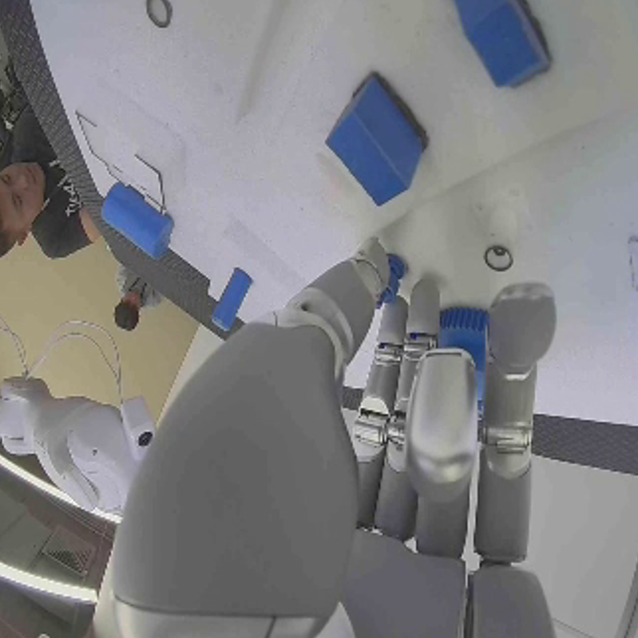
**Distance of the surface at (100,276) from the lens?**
2028 millimeters

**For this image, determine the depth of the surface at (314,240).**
142 millimeters

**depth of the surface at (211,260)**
247 millimeters

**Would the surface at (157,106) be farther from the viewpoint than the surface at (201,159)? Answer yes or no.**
no

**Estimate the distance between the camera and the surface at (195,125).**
113 millimeters

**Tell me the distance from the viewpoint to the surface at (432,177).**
77 millimeters

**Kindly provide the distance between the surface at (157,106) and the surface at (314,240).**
100 millimeters

